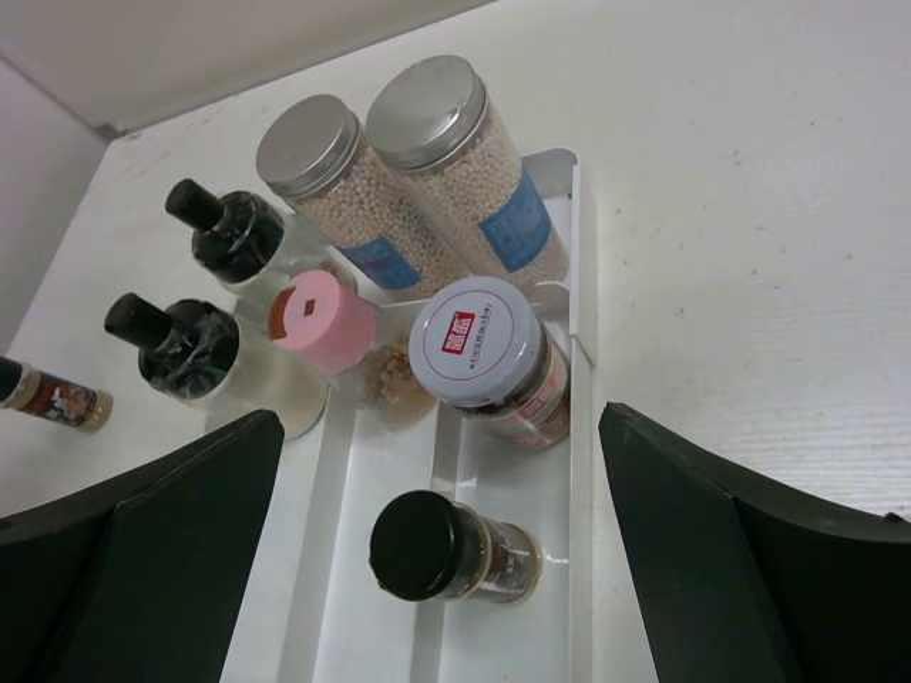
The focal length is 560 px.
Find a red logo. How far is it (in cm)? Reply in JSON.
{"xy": [460, 327], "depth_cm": 25.6}
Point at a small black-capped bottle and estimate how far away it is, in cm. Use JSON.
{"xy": [204, 356], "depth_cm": 30.9}
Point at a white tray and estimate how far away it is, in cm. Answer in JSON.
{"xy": [349, 632], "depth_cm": 32.1}
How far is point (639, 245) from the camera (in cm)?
34.9
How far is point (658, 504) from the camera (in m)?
0.106
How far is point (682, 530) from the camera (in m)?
0.094
